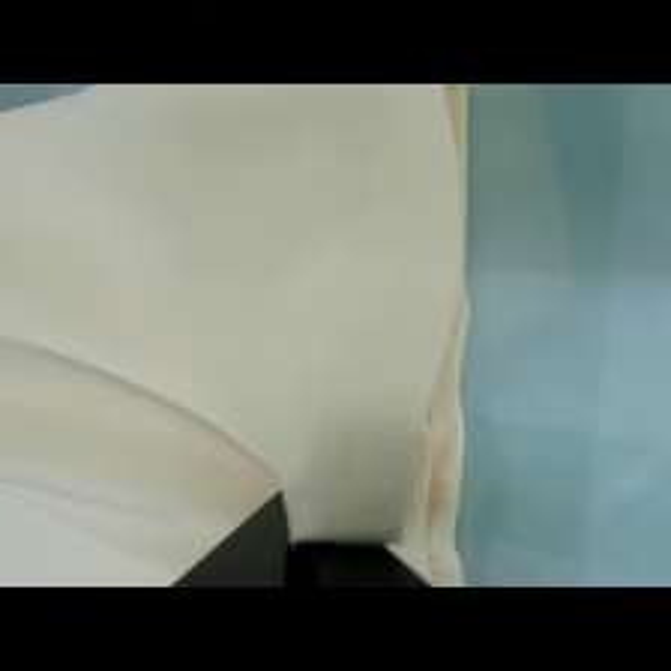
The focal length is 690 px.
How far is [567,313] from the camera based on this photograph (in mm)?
174

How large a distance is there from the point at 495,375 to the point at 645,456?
0.043 m

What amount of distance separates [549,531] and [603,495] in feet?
0.069

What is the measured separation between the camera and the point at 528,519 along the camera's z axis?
206 mm

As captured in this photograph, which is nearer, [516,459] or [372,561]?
[372,561]

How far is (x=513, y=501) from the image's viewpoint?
20.6cm

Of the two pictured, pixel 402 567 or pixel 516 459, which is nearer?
pixel 402 567

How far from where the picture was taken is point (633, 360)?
0.171 m

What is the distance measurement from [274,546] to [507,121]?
11.2cm

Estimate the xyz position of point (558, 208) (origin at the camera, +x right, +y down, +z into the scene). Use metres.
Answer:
(0.064, -0.039, 0.164)

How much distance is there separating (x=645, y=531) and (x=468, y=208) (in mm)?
101

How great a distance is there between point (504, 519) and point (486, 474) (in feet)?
0.053

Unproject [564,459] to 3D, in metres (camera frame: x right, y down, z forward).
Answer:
(0.076, 0.024, 0.192)

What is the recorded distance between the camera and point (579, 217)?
16.3 cm

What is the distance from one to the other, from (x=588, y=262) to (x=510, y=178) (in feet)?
0.091

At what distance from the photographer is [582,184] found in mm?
160

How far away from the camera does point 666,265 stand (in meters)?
0.159

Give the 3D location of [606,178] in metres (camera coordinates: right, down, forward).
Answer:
(0.072, -0.044, 0.157)

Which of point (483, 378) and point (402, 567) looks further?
point (483, 378)

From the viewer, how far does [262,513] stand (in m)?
0.173

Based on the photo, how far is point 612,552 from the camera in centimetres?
19.7
